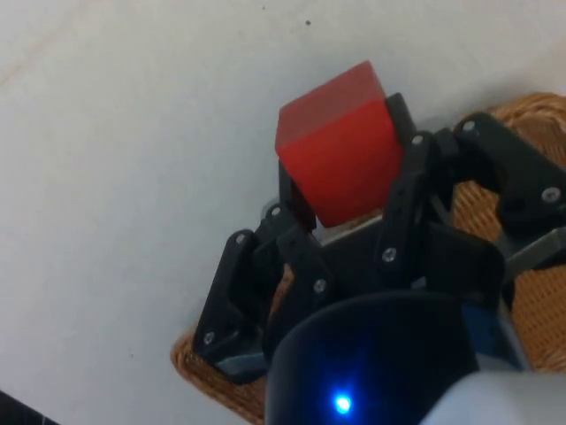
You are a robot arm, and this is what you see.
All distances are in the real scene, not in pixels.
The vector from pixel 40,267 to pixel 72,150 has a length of 14.3 centimeters.
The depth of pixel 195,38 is 38.3 centimeters.
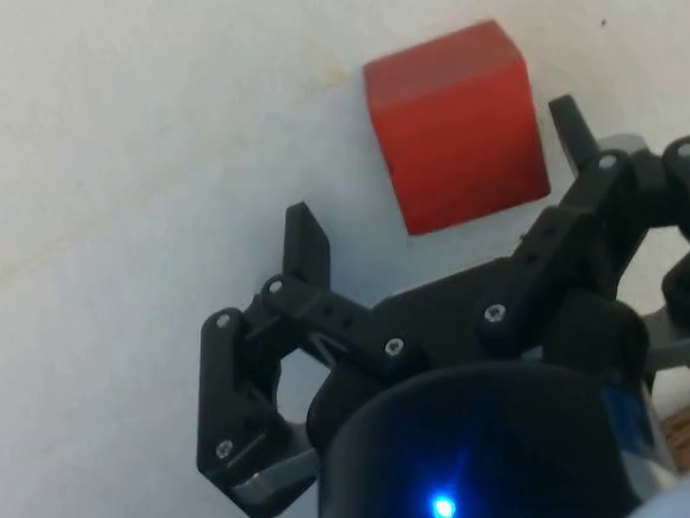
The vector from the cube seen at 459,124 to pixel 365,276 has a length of 10.7 centimeters.
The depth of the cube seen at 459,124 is 22.5 centimeters.
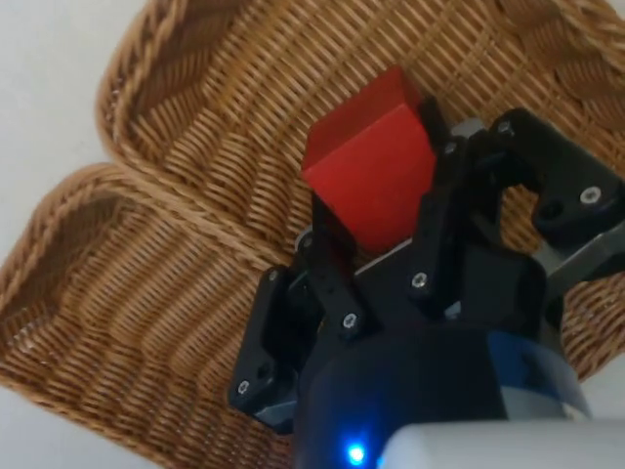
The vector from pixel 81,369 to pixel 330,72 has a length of 26.5 centimeters.
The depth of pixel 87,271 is 39.5 centimeters.
